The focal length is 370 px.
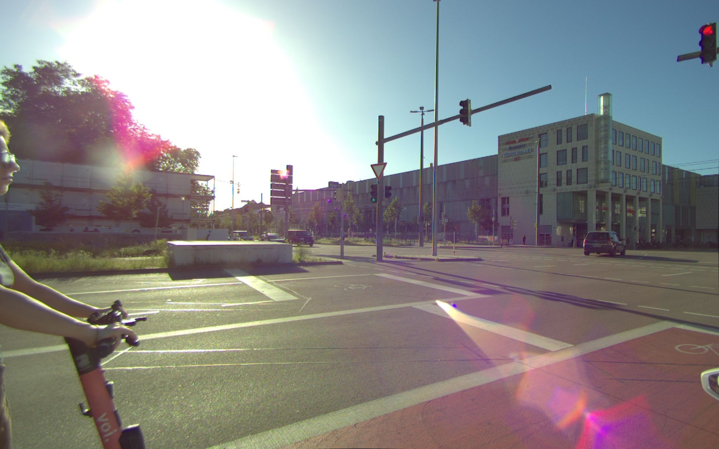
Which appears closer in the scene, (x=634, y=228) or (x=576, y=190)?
(x=576, y=190)

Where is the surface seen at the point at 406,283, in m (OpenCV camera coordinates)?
(1.14, 1.36, 9.36)

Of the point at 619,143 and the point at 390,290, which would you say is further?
the point at 619,143

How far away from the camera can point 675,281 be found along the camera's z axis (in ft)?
35.7

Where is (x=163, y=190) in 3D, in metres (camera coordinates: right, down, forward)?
(-23.48, -4.17, 43.53)

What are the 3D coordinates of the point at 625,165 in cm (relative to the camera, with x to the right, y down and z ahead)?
(4766, -1071, 6668)

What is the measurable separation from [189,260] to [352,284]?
19.7ft

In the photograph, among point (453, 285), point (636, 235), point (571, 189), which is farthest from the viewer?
point (636, 235)

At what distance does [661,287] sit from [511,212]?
65.2 metres

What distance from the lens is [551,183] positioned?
65.1 metres

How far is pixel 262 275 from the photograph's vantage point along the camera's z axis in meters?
10.0

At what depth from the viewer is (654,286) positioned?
9.79 metres

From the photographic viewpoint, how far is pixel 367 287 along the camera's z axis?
28.4ft

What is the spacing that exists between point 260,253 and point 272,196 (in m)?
20.4

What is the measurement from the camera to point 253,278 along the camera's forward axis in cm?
959

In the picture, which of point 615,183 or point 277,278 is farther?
point 615,183

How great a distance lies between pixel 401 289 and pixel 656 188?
87.6m

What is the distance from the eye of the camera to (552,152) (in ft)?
214

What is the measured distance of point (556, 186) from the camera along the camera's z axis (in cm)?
6443

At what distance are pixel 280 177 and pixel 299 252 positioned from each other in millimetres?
19563

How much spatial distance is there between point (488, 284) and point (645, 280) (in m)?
5.32

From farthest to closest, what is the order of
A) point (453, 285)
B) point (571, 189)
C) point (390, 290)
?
point (571, 189) → point (453, 285) → point (390, 290)

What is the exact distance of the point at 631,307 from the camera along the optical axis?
7175mm
